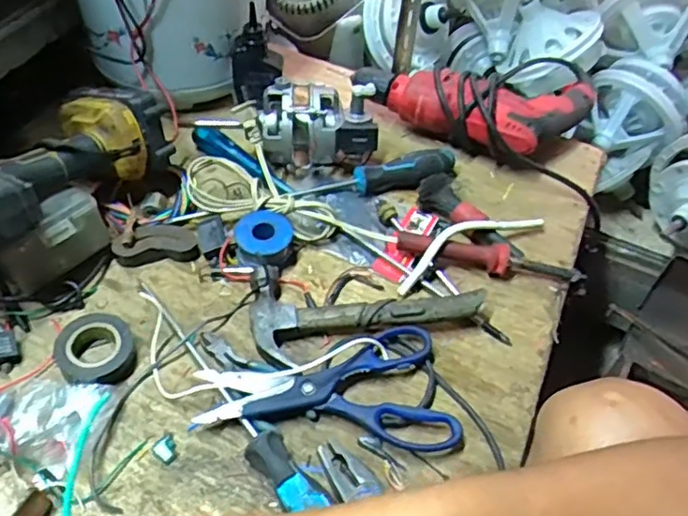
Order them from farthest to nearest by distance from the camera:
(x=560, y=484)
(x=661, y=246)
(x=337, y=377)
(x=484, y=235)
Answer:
(x=661, y=246) > (x=484, y=235) > (x=337, y=377) > (x=560, y=484)

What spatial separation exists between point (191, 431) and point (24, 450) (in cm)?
11.9

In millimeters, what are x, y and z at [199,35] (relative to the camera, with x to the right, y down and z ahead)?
(-151, -233, 666)

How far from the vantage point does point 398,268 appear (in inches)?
23.94

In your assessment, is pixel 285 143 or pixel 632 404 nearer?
pixel 632 404

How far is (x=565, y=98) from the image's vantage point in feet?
2.363

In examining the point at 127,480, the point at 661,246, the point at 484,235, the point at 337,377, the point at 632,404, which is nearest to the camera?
the point at 632,404

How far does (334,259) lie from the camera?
2.023 feet

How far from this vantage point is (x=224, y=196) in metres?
0.650

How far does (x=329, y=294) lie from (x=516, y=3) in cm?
51.8

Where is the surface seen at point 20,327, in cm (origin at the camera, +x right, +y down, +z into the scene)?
(-27.5, 5.9, 54.1)

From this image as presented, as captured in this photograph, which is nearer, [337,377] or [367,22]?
[337,377]

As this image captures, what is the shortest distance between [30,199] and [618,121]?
2.317 ft

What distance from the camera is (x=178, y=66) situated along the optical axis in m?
0.686

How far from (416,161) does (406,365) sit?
231mm

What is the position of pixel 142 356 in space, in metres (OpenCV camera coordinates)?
(-0.169, 0.082, 0.533)

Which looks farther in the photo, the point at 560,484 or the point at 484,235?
the point at 484,235

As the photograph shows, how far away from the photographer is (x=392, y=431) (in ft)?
1.661

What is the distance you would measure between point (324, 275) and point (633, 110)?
51.8cm

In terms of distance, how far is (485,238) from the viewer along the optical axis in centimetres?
63.1

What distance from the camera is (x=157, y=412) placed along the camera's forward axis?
0.501 meters

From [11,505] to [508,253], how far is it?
44.2 centimetres

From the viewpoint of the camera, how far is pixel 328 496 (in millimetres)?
443
